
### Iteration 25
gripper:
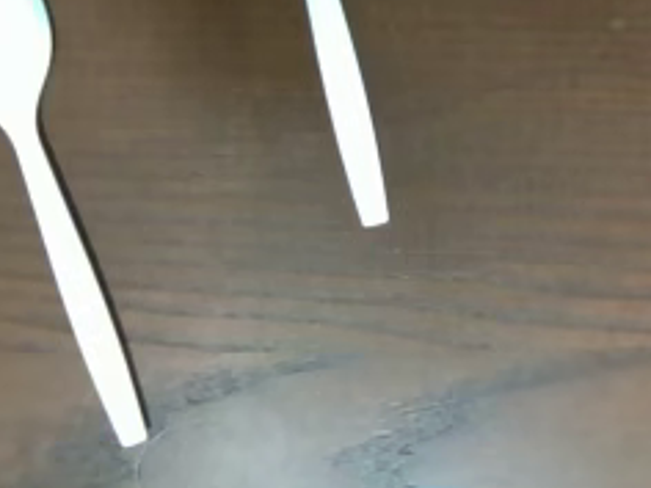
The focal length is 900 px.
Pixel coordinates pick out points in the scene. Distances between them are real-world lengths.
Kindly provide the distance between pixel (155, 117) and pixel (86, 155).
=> 1.0 inches

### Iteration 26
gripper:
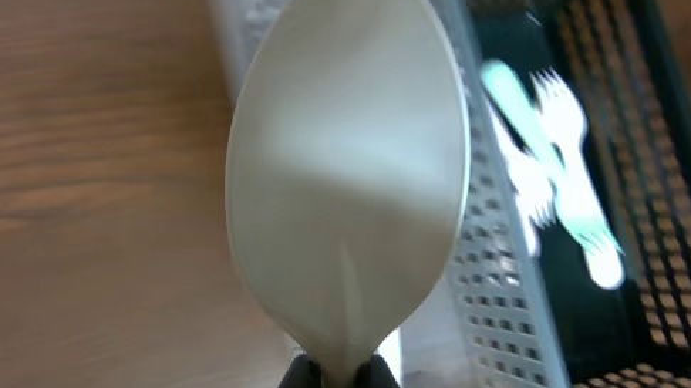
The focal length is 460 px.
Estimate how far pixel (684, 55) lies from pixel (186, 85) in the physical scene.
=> 15.1 inches
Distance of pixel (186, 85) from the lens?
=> 12.4 inches
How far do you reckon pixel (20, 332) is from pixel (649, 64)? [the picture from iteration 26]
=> 16.3 inches
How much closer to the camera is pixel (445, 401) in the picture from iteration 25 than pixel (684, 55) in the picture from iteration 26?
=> 3.9 inches
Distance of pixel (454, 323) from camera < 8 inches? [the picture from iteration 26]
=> no
